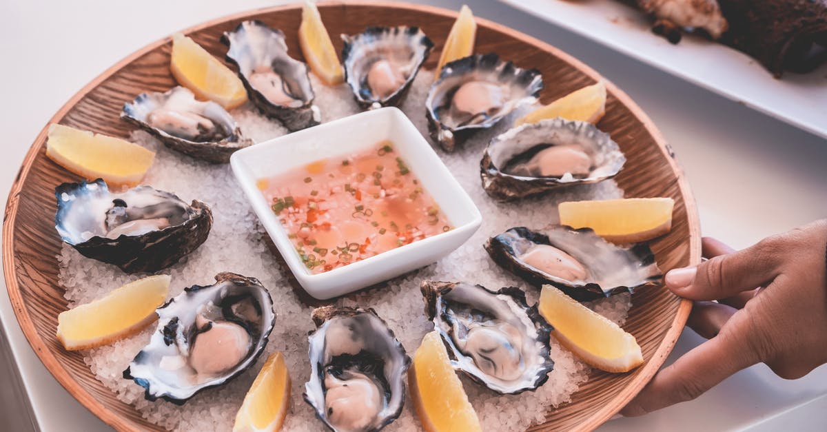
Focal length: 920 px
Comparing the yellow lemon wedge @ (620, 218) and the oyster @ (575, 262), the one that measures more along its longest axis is the oyster.
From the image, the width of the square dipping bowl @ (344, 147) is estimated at 4 in.
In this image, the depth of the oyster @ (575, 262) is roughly 17 in.
